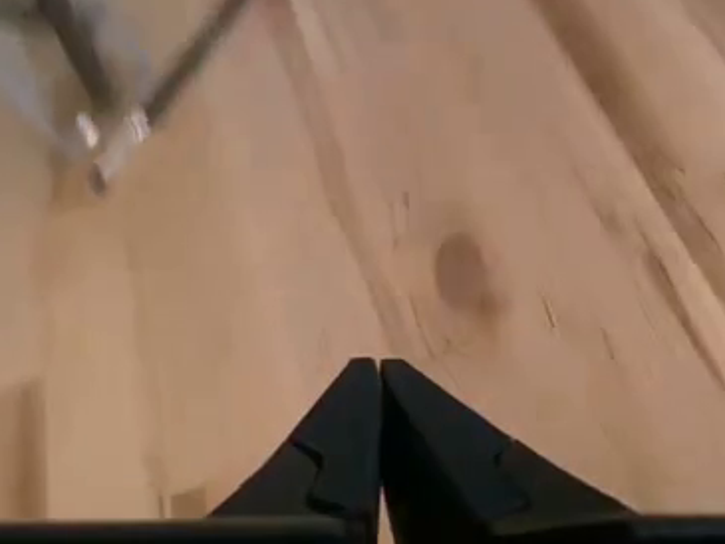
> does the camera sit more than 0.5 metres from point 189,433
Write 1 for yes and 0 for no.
0
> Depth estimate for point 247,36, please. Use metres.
0.271 metres.
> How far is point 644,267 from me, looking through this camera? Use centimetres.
20.0 centimetres.
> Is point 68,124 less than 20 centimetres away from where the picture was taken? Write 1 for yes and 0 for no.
0
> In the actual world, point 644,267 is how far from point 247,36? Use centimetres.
18.1 centimetres.
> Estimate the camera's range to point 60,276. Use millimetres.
239 millimetres.
